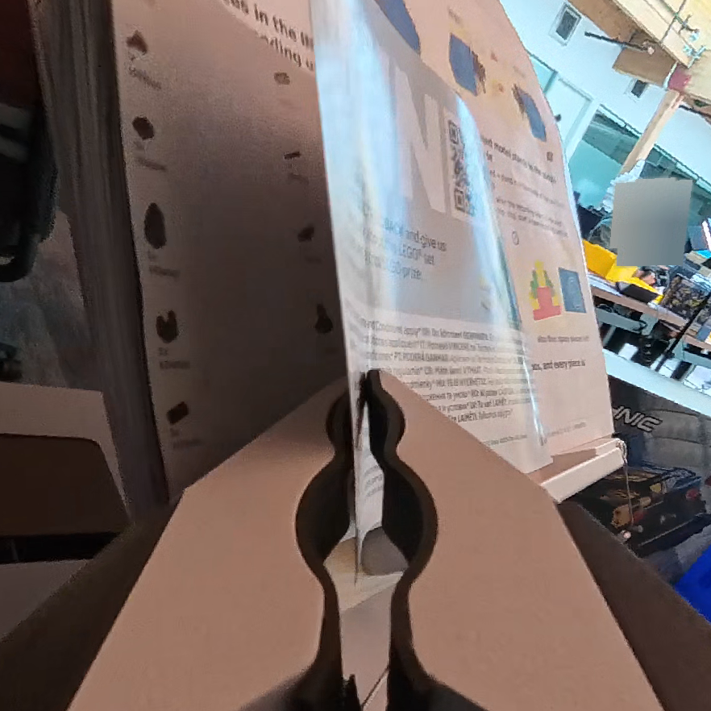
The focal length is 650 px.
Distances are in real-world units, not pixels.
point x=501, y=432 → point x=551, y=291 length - 5.1in
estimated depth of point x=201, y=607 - 3.0in
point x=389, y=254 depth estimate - 7.0in
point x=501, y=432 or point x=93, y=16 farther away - Point x=501, y=432
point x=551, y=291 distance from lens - 13.2in
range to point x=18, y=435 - 16.6in
